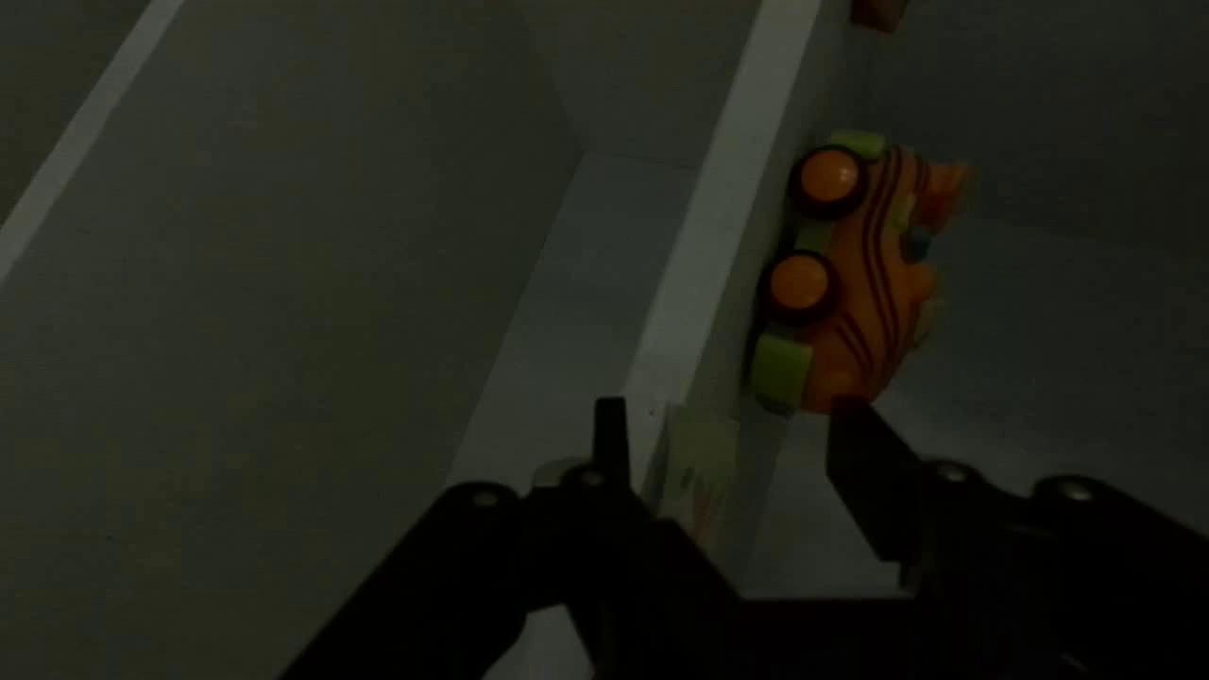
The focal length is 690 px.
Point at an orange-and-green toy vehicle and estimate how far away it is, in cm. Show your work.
Location: (850, 305)
Edges: (816, 411), (890, 145)
Size in pixels = √((890 − 816)² + (411 − 145)²) = 276 px
Actual size ≈ 11.0 cm
Depth = focal length × actual size ÷ size in pixels = 690 × 11.0 ÷ 276 = 27.5 cm
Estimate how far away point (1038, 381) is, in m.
0.557
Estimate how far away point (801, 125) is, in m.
0.261
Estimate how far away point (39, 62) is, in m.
0.520
